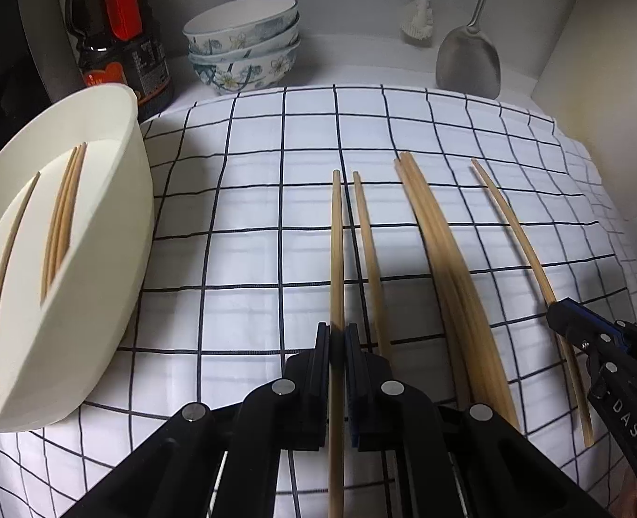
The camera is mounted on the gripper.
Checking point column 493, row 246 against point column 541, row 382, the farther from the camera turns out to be point column 493, row 246.
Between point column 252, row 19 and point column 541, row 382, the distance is 0.397 m.
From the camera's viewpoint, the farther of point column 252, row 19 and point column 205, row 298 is point column 252, row 19.
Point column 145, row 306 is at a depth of 0.158 m.
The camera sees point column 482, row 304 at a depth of 0.164 m.
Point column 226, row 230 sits 0.186 m from the camera.
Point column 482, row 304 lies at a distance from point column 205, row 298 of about 0.175 m.
